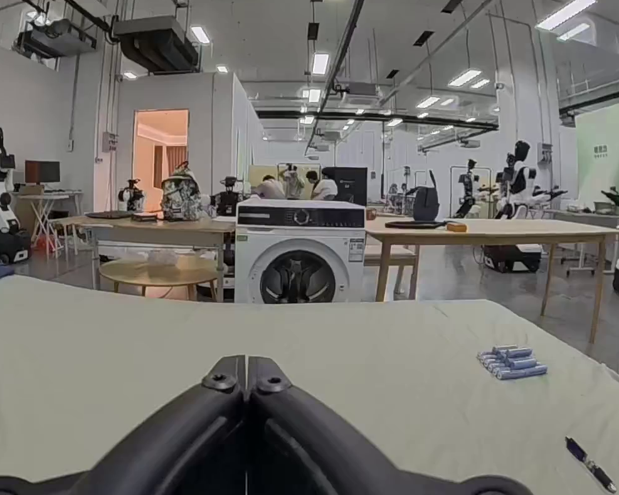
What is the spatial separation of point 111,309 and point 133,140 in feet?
20.79

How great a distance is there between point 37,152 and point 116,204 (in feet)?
6.18

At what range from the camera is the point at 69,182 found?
5394 mm

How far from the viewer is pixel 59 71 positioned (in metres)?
4.99

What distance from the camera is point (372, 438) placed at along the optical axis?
51.0cm

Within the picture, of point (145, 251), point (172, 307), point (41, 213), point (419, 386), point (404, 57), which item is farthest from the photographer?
point (404, 57)

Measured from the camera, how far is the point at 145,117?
20.744ft

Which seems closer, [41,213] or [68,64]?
[41,213]

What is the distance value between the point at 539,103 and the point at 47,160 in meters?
9.22

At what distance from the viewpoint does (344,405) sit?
60.2 cm

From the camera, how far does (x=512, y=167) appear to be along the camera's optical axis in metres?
4.10

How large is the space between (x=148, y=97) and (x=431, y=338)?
694.1 centimetres

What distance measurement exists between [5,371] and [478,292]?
12.175 ft

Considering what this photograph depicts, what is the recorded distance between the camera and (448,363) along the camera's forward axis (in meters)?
0.75

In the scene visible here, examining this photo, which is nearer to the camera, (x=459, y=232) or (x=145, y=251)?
(x=459, y=232)

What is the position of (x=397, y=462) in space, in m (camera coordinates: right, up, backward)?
(0.137, -0.308, -0.455)

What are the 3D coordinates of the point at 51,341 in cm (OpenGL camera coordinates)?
(-58.4, -24.0, -66.5)

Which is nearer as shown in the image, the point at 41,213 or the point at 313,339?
the point at 313,339

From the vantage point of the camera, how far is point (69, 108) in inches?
204.87

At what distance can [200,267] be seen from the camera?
208.9cm

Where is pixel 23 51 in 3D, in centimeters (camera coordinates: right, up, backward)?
(-492.9, 339.5, -416.7)

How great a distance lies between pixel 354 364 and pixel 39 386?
630 millimetres

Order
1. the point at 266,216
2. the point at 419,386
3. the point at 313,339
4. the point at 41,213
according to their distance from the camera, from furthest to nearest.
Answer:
1. the point at 41,213
2. the point at 266,216
3. the point at 313,339
4. the point at 419,386
